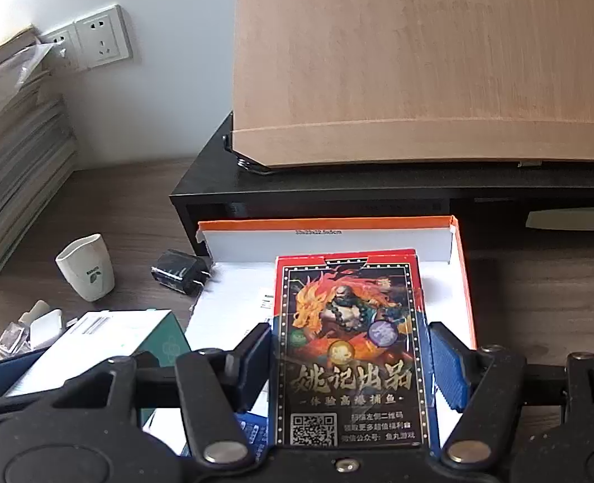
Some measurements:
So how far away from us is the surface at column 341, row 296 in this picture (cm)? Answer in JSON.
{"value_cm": 13.9}
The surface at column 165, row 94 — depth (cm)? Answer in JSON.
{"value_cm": 53.9}
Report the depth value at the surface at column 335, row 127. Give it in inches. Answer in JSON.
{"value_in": 13.1}
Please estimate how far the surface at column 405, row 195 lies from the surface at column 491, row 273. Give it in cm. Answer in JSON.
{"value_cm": 10.1}
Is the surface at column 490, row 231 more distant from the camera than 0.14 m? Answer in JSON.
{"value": true}
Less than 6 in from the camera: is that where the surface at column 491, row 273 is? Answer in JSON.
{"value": false}
